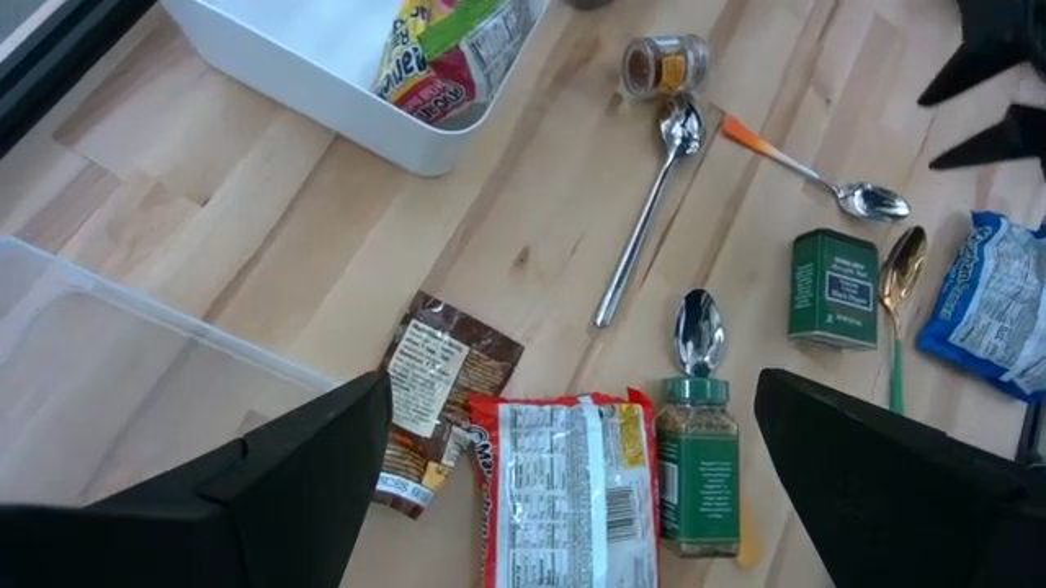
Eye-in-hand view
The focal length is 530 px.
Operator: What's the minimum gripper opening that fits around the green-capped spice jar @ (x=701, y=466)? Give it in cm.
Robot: approximately 5 cm
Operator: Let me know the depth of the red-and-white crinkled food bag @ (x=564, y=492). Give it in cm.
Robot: approximately 30 cm
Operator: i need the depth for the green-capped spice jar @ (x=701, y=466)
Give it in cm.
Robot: approximately 32 cm
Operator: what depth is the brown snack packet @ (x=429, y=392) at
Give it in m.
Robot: approximately 0.32 m
